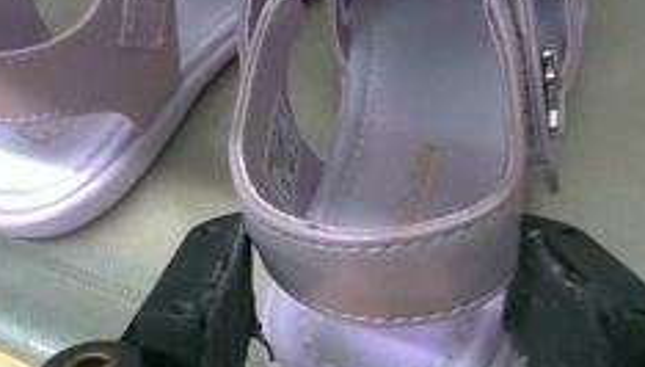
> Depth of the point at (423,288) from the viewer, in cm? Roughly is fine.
8 cm
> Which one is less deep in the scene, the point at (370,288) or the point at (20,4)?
the point at (370,288)
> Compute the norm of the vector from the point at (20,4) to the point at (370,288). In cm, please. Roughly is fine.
15 cm
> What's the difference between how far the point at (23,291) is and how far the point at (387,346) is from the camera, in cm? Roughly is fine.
5 cm
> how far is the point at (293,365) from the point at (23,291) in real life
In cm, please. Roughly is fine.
9 cm
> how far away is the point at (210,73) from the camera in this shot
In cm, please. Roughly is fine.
19 cm
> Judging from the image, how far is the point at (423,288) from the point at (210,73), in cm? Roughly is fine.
12 cm
